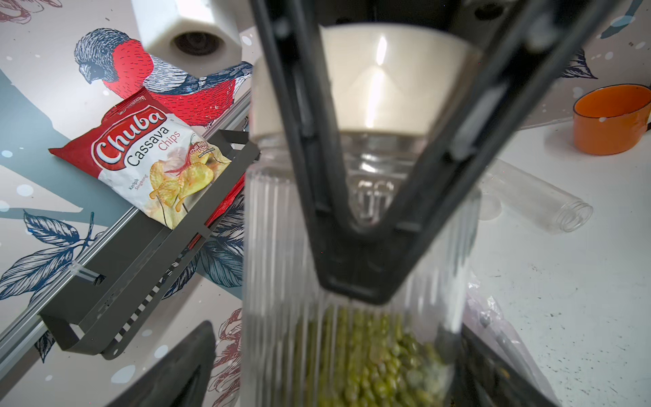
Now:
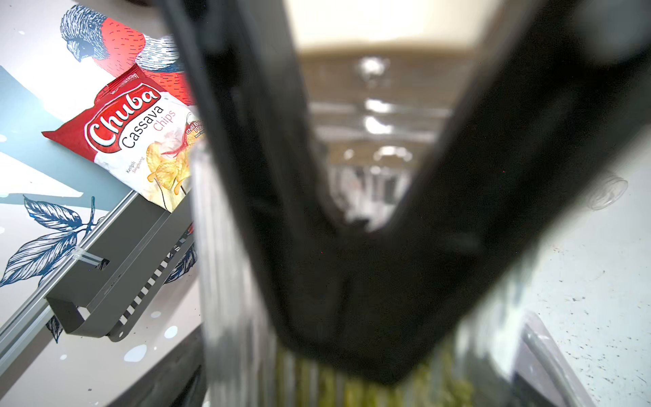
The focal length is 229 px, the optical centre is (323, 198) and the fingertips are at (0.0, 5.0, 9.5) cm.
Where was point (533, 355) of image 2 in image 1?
[507, 357]
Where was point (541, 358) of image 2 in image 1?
[513, 359]
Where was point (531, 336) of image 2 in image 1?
[505, 341]
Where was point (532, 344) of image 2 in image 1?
[506, 348]
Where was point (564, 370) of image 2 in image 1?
[532, 370]
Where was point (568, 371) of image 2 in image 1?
[538, 372]
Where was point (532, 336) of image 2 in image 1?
[506, 342]
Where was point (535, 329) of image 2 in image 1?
[508, 335]
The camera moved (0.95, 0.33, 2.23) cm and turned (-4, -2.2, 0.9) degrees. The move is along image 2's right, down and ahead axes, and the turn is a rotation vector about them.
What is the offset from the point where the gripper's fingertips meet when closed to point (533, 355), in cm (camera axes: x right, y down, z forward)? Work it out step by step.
Match in image 1: (507, 357)
Lens distortion: small, but non-square pixels can throw off triangulation
Depth by eye ≈ 12.0 cm
Right of the camera ≈ 11.0 cm
Down from the camera ≈ 7.7 cm
Offset = (right, down, depth) - fingertips = (11.0, 7.7, 12.0) - (0.0, 5.0, 9.5) = (11.0, 2.7, 2.5) cm
If I closed now, would that point be between the fingertips? no
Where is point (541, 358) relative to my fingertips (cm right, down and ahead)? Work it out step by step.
Match in image 1: (513, 359)
Lens distortion: small
Corrected for the turn = (513, 359) rotated by (4, 2.2, -0.9) degrees = (522, 338)
Shift in y = 338 - 358 = -20 px
Pixels from centre = 338 - 198 = 140 px
Depth = (focal length * move down - pixels from centre * move ahead) / shift = (229 * 0.33 - 140 * 2.23) / (-20) = (75.57 - 312.2) / (-20) = -236.63 / (-20) = 11.8 cm
Right of the camera ≈ 11.3 cm
Down from the camera ≈ 7.8 cm
Offset = (right, down, depth) - fingertips = (11.3, 7.8, 11.8) - (0.0, 5.0, 9.5) = (11.3, 2.8, 2.3) cm
If I closed now, would that point be between the fingertips? no
